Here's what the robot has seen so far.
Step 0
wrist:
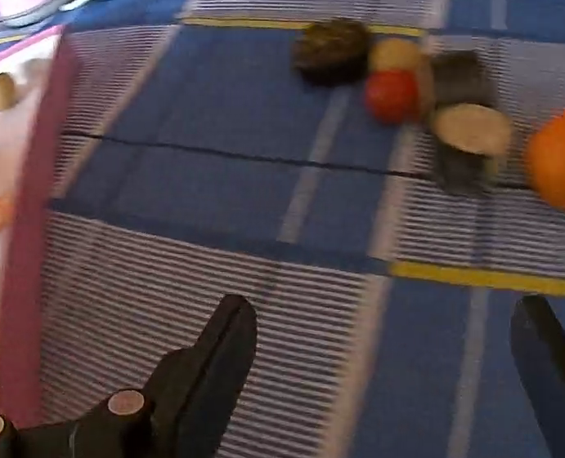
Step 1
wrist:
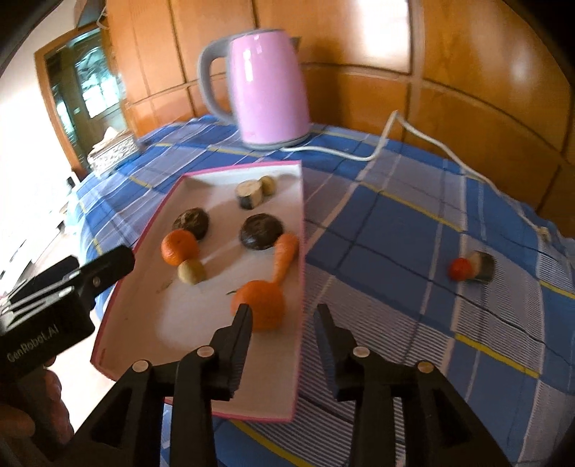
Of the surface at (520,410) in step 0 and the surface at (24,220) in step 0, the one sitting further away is the surface at (24,220) in step 0.
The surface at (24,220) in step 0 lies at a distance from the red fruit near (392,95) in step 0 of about 17.8 cm.
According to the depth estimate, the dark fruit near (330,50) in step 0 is 23.9 cm from the camera.
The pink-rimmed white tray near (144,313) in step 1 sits 18.7 cm from the camera.
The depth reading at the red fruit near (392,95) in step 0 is 21.4 cm.
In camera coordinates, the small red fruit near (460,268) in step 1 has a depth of 17.5 cm.
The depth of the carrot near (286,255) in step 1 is 19.8 cm.
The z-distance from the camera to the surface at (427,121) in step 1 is 32.4 cm.
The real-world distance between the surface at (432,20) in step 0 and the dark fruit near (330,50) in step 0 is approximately 7.6 cm.
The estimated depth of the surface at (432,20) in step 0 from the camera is 26.6 cm.
